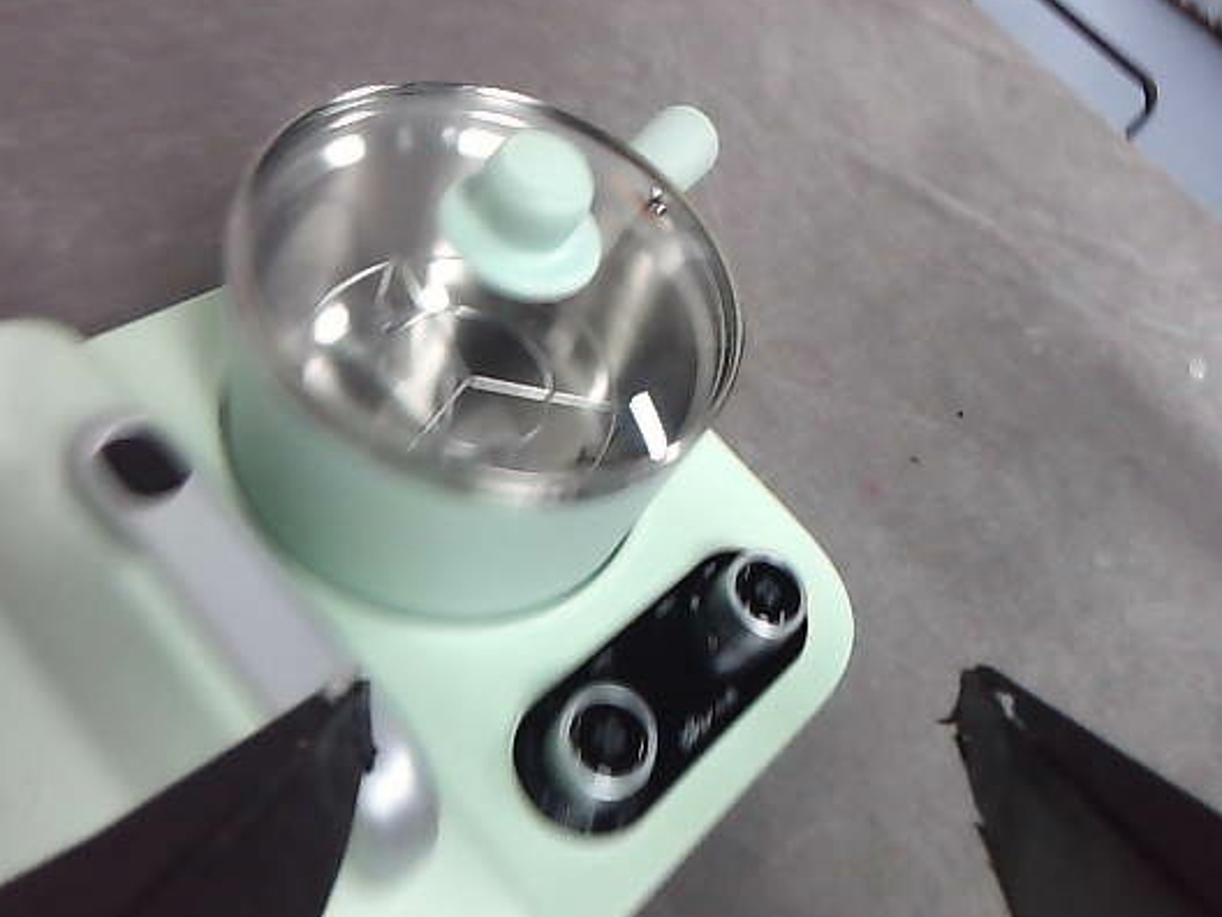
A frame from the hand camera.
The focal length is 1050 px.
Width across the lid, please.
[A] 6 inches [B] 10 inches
A

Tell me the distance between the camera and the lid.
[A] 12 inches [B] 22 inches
A

